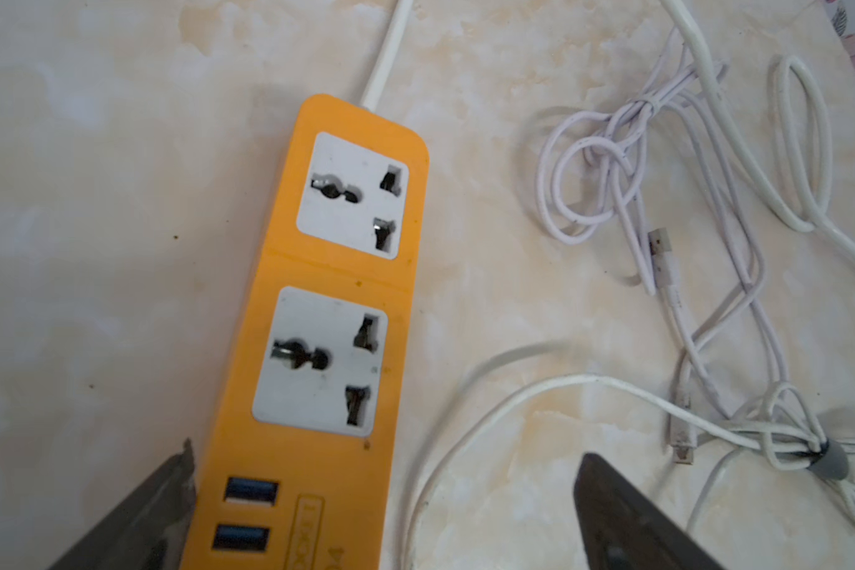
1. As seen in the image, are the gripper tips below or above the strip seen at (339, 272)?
below
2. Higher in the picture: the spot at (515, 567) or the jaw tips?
the jaw tips
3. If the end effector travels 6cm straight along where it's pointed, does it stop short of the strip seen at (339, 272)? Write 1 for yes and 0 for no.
0
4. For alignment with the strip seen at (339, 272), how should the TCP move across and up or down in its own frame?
1.4cm left / 2.7cm up
